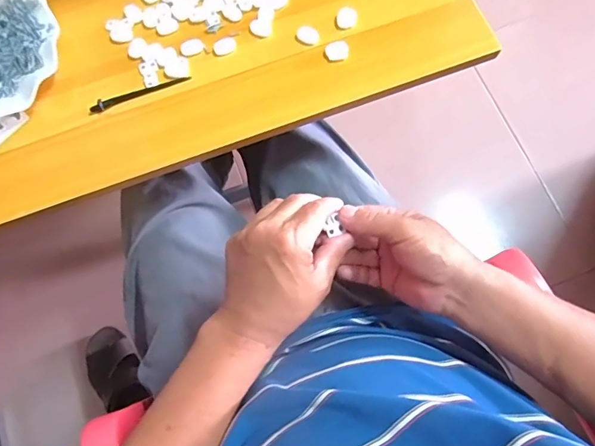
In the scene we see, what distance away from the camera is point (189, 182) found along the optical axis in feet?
1.739

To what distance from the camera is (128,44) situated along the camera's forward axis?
48.9 cm

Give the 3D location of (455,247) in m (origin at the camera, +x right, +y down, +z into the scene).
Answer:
(0.125, 0.020, 0.348)

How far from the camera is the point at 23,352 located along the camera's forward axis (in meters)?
0.915

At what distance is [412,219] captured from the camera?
0.365 m

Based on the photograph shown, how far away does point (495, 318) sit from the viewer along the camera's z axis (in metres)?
0.342

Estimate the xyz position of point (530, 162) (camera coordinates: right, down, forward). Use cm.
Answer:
(51.3, -13.3, 96.3)

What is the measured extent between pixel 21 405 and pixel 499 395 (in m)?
0.926

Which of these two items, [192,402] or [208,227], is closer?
[192,402]

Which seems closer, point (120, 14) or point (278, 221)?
point (278, 221)

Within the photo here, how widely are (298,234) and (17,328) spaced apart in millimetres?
851

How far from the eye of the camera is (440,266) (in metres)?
0.347

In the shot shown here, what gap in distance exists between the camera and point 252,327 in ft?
1.089

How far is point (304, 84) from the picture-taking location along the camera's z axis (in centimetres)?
48.9

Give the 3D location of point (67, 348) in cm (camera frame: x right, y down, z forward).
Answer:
(-44.9, 24.7, 87.5)

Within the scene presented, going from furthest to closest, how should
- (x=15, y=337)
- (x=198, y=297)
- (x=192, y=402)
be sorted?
(x=15, y=337)
(x=198, y=297)
(x=192, y=402)

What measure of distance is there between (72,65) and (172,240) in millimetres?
212

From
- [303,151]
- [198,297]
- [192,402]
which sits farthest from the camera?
[303,151]

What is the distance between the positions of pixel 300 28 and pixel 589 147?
74.7cm

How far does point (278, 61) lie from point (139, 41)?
152 millimetres

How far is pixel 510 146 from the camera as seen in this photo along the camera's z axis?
99.2 cm

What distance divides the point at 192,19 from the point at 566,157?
32.11 inches

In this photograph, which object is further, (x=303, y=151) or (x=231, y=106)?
(x=303, y=151)
